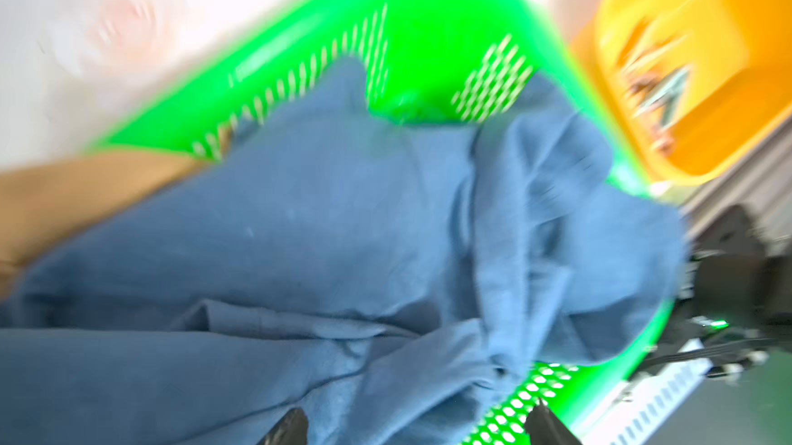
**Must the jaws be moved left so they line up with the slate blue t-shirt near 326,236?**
Yes.

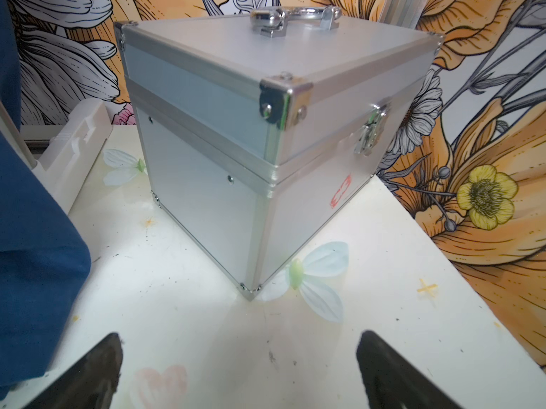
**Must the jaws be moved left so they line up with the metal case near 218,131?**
Yes.

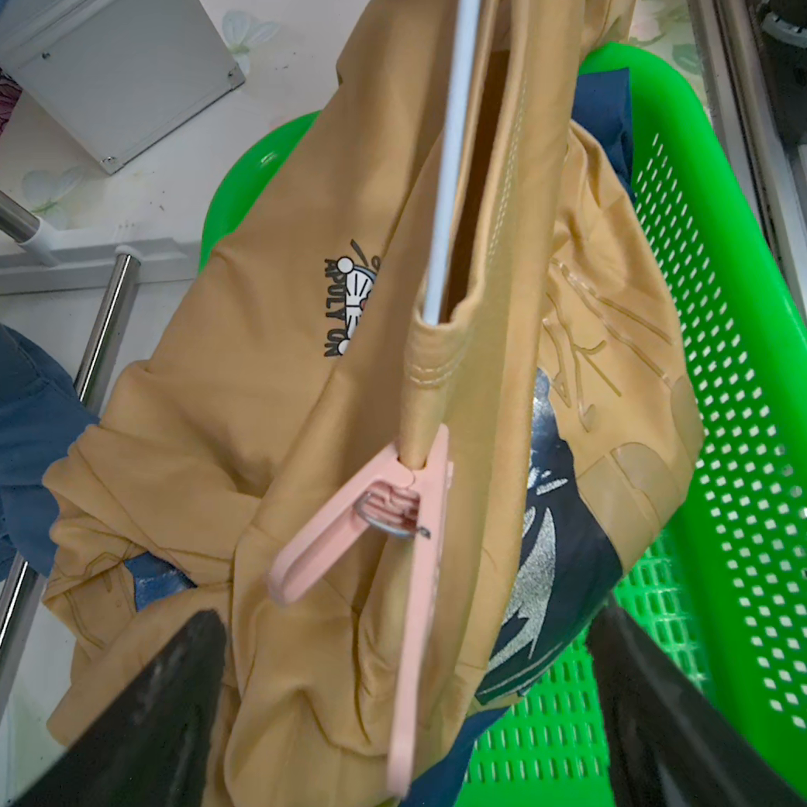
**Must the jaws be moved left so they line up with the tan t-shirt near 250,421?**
Yes.

